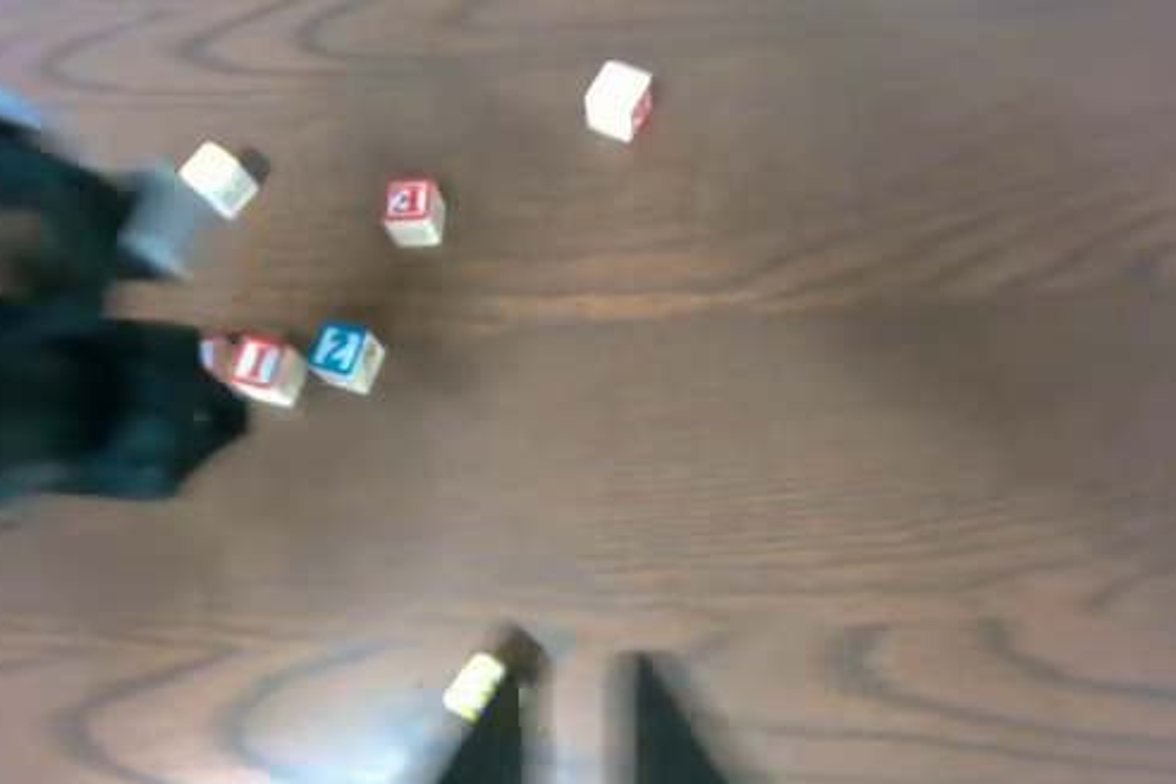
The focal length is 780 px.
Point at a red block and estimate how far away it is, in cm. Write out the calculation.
Position in the image: (409, 213)
Edge pixels: (414, 178), (414, 247)
Size in pixels = 247 - 178 = 69 px
Physical size ≈ 4.1 cm
Depth = focal length * physical size / size in pixels = 780 * 4.1 / 69 = 46.3 cm
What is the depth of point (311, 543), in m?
0.448
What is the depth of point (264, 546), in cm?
45.0
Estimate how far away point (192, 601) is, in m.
0.446
